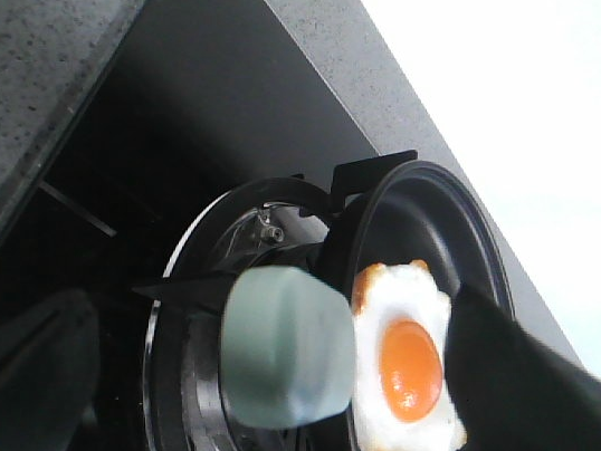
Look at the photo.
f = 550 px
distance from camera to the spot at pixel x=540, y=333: 0.69 m
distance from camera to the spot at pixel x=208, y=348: 0.22 m
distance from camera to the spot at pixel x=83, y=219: 0.20 m
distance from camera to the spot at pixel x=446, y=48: 0.42 m
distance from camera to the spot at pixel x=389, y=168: 0.28 m
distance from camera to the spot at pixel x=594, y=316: 0.73 m
